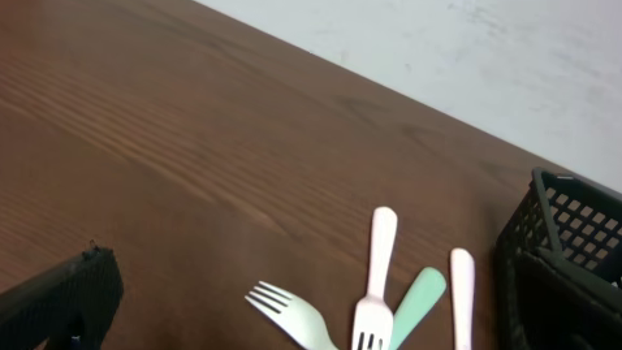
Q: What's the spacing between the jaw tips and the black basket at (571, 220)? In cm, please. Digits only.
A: 37
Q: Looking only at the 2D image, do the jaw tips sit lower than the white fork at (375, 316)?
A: no
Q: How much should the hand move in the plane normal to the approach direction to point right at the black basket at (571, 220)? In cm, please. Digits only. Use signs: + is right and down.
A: (+23, +17)
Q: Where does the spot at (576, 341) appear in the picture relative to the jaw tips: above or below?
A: below
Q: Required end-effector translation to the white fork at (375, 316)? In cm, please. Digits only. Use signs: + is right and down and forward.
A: (+4, +18, +14)
